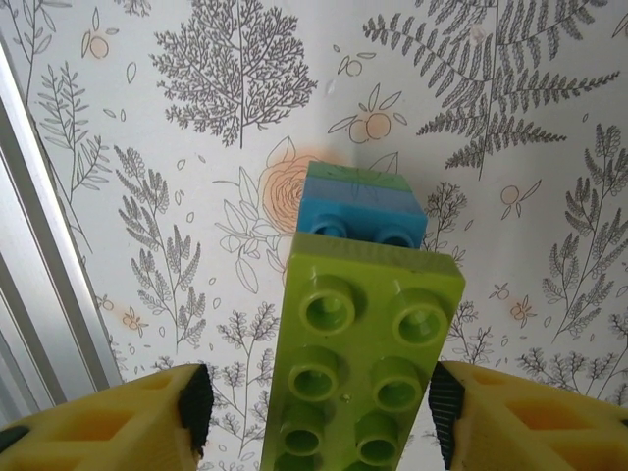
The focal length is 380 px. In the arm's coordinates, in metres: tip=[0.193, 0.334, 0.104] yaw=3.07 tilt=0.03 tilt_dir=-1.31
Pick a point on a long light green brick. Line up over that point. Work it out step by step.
Long light green brick: at (368, 334)
Going straight down, the gripper lands at: (321, 381)
Error right in the image ~ 0.011 m
Error up in the image ~ 0.015 m
Image right, in the arm's axes = (cos(yaw), sin(yaw)) = (cos(3.07), sin(3.07)) = (-0.997, 0.072)
Image up, in the arm's axes = (-sin(yaw), cos(yaw)) = (-0.072, -0.997)
Move = error right * image right + error up * image up = 0.011 * (-0.997, 0.072) + 0.015 * (-0.072, -0.997) = (-0.012, -0.014) m
Goal = tip + move = (0.193, 0.334) + (-0.012, -0.014) = (0.181, 0.320) m
Length of the move = sqrt((-0.012)**2 + (-0.014)**2) = 0.018 m
Already lined up (within 0.02 m)? 0.018 < 0.02, so yes
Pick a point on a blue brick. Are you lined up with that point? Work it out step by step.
Blue brick: at (358, 211)
Going straight down, the gripper lands at: (321, 381)
Error right in the image ~ 0.011 m
Error up in the image ~ 0.033 m
Image right, in the arm's axes = (cos(yaw), sin(yaw)) = (cos(3.07), sin(3.07)) = (-0.997, 0.072)
Image up, in the arm's axes = (-sin(yaw), cos(yaw)) = (-0.072, -0.997)
Move = error right * image right + error up * image up = 0.011 * (-0.997, 0.072) + 0.033 * (-0.072, -0.997) = (-0.013, -0.032) m
Goal = tip + move = (0.193, 0.334) + (-0.013, -0.032) = (0.180, 0.302) m
Length of the move = sqrt((-0.013)**2 + (-0.032)**2) = 0.035 m
Lined up (within 0.02 m)? 0.035 >= 0.02, so no
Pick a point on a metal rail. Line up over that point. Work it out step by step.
Metal rail: at (39, 245)
Going straight down, the gripper lands at: (321, 381)
Error right in the image ~ -0.137 m
Error up in the image ~ -0.007 m, after correcting for the viewing angle (in raw pixels, the point is above the landing spot)
Image right, in the arm's axes = (cos(yaw), sin(yaw)) = (cos(3.07), sin(3.07)) = (-0.997, 0.072)
Image up, in the arm's axes = (-sin(yaw), cos(yaw)) = (-0.072, -0.997)
Move = error right * image right + error up * image up = -0.137 * (-0.997, 0.072) + (-0.007) * (-0.072, -0.997) = (0.137, -0.003) m
Goal = tip + move = (0.193, 0.334) + (0.137, -0.003) = (0.330, 0.331) m
Length of the move = sqrt(0.137**2 + (-0.003)**2) = 0.137 m
Already lined up (within 0.02 m)? 0.137 >= 0.02, so no
